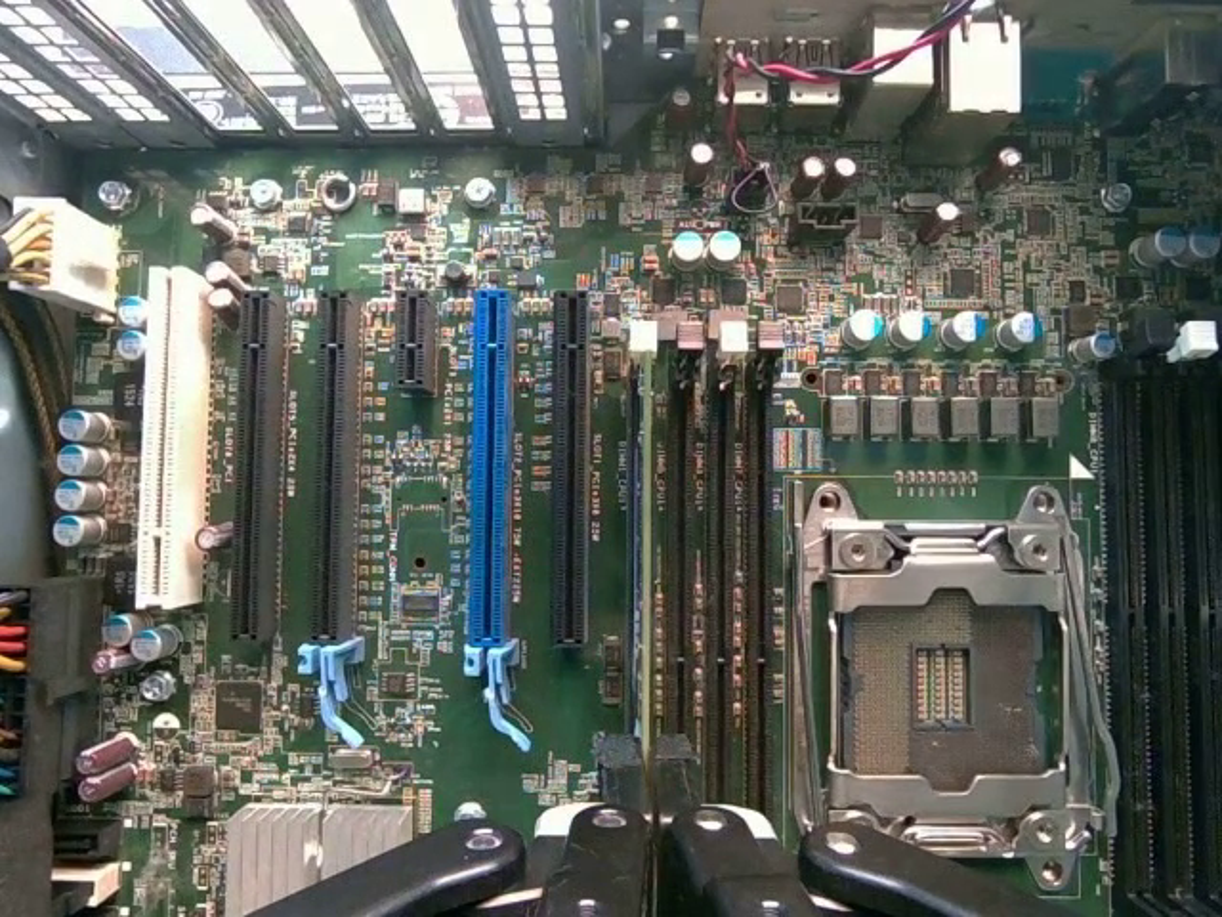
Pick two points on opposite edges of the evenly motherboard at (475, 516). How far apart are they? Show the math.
True size: about 26.3 cm
Opposite edges: (107, 517), (1100, 515)
Size in pixels = sqrt((1100 - 107)^2 + (517 - 515)^2) = 993 px
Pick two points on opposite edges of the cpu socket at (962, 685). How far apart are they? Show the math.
True size: about 7.8 cm
Opposite edges: (791, 685), (1096, 685)
Size in pixels = 1096 - 791 = 305 px
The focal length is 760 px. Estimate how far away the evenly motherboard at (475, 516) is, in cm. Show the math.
Depth = focal length * true size / size in pixels = 760 * 26.3 / 993 = 20.1 cm
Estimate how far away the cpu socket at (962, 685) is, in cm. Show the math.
Depth = focal length * true size / size in pixels = 760 * 7.8 / 305 = 19.4 cm
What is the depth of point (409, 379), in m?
0.19
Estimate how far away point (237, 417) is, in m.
0.19
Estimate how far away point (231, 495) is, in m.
0.20
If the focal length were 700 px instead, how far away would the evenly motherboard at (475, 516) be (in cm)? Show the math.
Depth = focal length * true size / size in pixels = 700 * 26.3 / 993 = 18.5 cm
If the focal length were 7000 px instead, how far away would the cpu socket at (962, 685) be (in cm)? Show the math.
Depth = focal length * true size / size in pixels = 7000 * 7.8 / 305 = 179.0 cm
